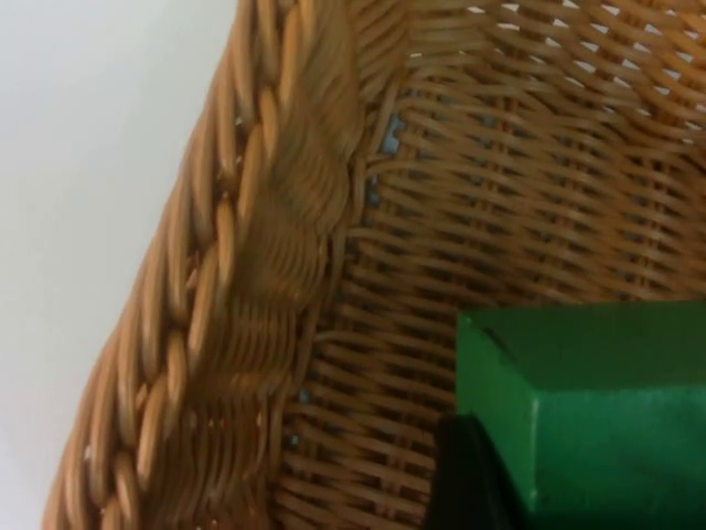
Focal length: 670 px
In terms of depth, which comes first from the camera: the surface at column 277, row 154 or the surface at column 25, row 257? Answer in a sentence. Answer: Between the surface at column 277, row 154 and the surface at column 25, row 257, the one more in the foreground is the surface at column 277, row 154.
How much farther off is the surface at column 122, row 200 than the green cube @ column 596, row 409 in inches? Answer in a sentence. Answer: The difference in camera distance, the surface at column 122, row 200 minus the green cube @ column 596, row 409, is 3.8 inches.
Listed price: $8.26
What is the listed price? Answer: The listed price is $8.26.
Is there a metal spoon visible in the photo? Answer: No, there is no metal spoon visible in the photo.
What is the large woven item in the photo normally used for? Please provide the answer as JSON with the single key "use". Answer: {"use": "holding, storing or carrying items"}
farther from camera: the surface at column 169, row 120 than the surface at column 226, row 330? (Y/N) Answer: Y
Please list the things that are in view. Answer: The things in view are a brown wicker basket, a green block, a dark object at the lower edge that appears to be part of a gripper, and a pale surface.
